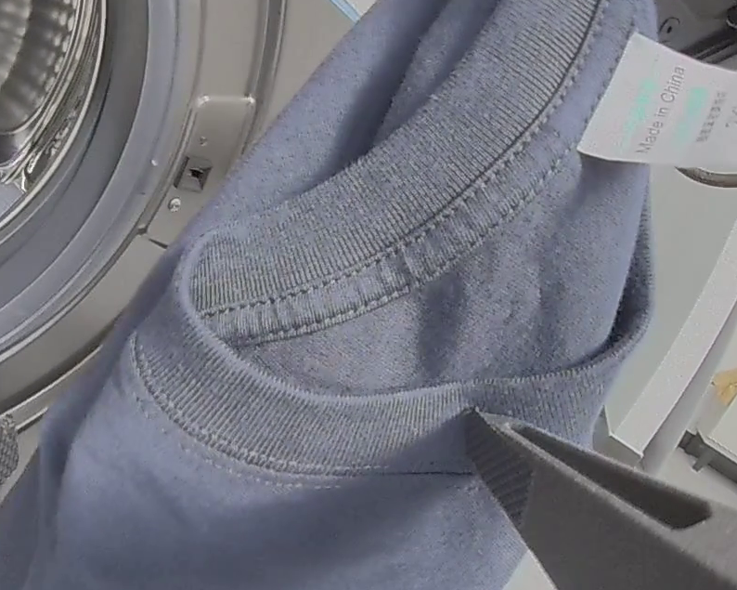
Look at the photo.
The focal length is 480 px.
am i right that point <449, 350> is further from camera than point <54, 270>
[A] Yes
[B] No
[B]
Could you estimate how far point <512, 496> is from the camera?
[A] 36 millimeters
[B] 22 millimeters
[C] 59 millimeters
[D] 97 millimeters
[D]
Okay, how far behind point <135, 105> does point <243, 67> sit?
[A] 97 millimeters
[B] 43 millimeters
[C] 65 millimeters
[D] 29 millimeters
[B]
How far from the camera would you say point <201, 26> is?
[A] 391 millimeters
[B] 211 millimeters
[B]
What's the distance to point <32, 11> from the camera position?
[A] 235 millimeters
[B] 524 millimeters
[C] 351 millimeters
[C]
